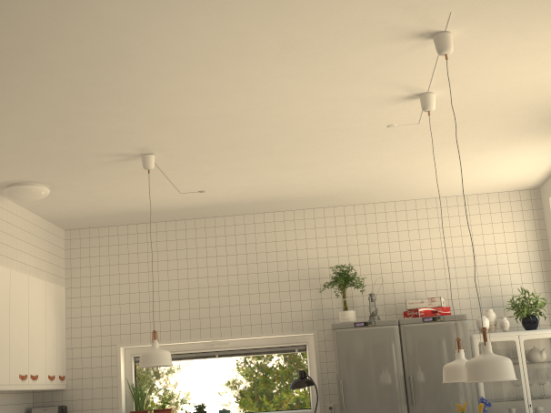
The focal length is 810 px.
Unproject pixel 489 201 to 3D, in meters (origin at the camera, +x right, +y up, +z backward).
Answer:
(2.00, 0.05, -7.62)

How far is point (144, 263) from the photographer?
7772 mm

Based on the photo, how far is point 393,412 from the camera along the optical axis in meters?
6.79

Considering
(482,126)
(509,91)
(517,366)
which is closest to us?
(509,91)

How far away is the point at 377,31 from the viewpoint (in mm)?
3914

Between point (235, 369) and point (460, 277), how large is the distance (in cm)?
226

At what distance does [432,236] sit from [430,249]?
12 centimetres

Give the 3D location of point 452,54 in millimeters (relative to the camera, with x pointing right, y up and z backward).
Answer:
(930, 802, -4268)

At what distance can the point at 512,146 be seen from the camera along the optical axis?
20.1 ft

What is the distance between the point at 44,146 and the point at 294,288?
311 cm

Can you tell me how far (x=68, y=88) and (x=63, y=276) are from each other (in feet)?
12.4

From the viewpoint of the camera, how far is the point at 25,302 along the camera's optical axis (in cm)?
674

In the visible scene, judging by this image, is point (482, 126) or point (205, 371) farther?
point (205, 371)

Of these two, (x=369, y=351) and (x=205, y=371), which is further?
(x=205, y=371)

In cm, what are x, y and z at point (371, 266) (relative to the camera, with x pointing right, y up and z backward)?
(89, -56, -759)

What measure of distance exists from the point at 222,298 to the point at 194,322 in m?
0.35

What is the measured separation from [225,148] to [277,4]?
216 cm

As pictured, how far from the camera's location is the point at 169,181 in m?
6.38

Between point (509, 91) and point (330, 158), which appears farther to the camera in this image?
point (330, 158)

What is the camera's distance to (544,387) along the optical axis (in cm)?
680

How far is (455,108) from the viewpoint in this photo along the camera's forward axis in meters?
5.15

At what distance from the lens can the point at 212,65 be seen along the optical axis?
164 inches

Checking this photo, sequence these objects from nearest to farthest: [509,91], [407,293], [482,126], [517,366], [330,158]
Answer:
[509,91], [482,126], [330,158], [517,366], [407,293]
